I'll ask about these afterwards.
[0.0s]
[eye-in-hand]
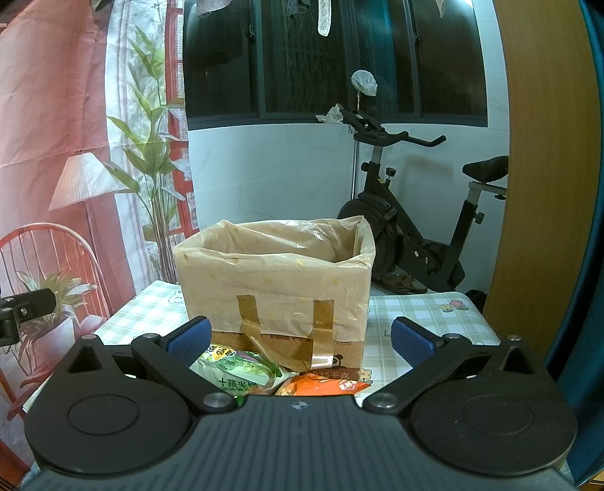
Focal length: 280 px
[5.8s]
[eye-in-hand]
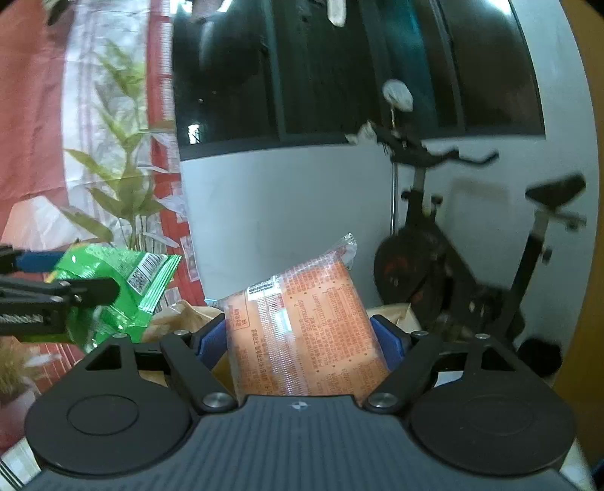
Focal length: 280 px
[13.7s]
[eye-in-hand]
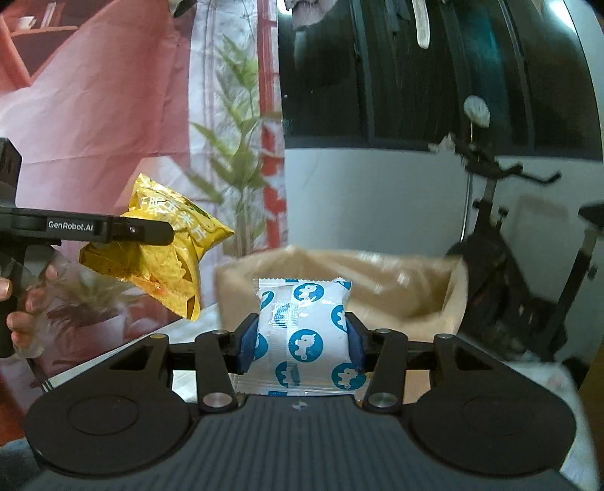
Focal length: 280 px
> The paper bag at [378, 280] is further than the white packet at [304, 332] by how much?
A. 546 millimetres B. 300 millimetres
B. 300 millimetres
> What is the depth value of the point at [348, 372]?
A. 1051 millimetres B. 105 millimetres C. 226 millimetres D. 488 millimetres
B. 105 millimetres
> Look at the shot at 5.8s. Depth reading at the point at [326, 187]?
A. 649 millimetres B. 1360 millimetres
B. 1360 millimetres
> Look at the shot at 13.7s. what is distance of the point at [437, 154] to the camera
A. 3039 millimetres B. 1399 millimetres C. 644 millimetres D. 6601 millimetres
B. 1399 millimetres
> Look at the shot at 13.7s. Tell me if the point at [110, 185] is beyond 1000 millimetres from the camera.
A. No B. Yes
A. No
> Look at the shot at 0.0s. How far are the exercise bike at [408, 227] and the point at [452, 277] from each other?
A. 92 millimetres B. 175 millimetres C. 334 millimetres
C. 334 millimetres
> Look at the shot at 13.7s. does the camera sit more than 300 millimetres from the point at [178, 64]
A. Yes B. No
A. Yes
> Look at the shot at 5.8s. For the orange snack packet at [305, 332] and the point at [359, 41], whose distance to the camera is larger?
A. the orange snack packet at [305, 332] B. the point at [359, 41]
B. the point at [359, 41]
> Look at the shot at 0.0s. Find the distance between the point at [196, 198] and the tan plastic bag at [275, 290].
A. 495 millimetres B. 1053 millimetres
B. 1053 millimetres
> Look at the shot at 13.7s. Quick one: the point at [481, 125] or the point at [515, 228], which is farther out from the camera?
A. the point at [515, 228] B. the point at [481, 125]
B. the point at [481, 125]
